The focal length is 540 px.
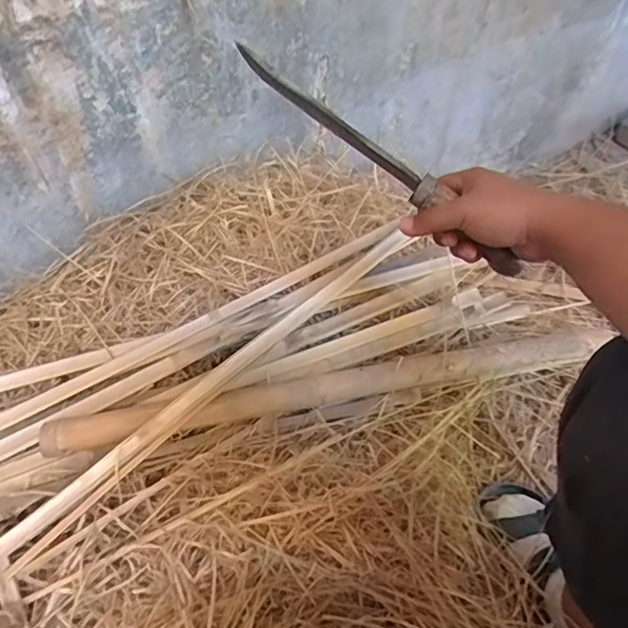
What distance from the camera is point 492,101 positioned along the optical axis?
0.991 metres

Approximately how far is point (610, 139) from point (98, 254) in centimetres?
108.5

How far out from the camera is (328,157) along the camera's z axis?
87.0 centimetres

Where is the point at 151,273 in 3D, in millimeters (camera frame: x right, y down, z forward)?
(-233, -59, 771)

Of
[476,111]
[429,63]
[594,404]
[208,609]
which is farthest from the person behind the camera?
[476,111]

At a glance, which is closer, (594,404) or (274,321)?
(594,404)

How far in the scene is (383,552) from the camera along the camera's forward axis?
64.0 centimetres

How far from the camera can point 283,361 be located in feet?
2.408

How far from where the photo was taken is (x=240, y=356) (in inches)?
27.74

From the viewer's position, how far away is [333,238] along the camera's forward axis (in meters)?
0.830

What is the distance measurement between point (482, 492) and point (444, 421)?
0.124 meters

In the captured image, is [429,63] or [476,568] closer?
[476,568]

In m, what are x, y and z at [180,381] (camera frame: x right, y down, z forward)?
(-0.186, 0.094, 0.750)

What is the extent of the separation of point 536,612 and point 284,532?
0.304 meters

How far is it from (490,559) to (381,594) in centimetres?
14.5

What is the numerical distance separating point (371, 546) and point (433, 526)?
0.260 ft

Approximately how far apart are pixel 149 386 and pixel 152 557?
0.698ft

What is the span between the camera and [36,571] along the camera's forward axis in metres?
0.618

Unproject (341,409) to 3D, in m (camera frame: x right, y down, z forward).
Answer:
(0.037, 0.128, 0.721)

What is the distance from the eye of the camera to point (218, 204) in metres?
0.772

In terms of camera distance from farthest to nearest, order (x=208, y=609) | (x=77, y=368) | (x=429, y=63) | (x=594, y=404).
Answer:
(x=429, y=63) > (x=77, y=368) > (x=208, y=609) > (x=594, y=404)

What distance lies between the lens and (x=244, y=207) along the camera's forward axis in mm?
763
